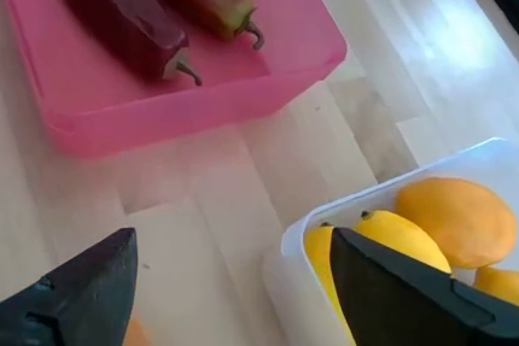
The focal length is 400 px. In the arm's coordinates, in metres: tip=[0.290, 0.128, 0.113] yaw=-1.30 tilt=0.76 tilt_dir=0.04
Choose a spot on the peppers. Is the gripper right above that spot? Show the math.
Peppers: at (122, 17)
Going straight down, the gripper lands at: (172, 294)
Error right in the image ≈ -0.043 m
Error up in the image ≈ 0.166 m
Image right, in the arm's axes = (cos(yaw), sin(yaw)) = (cos(-1.30), sin(-1.30)) = (0.267, -0.964)
Image up, in the arm's axes = (-sin(yaw), cos(yaw)) = (0.964, 0.267)
Move = error right × image right + error up × image up = -0.043 × (0.267, -0.964) + 0.166 × (0.964, 0.267) = (0.149, 0.086) m
Goal = tip + move = (0.290, 0.128) + (0.149, 0.086) = (0.439, 0.214) m
Length of the move = √(0.149² + 0.086²) = 0.172 m
Lined up (within 0.02 m)? 0.172 ≥ 0.02, so no
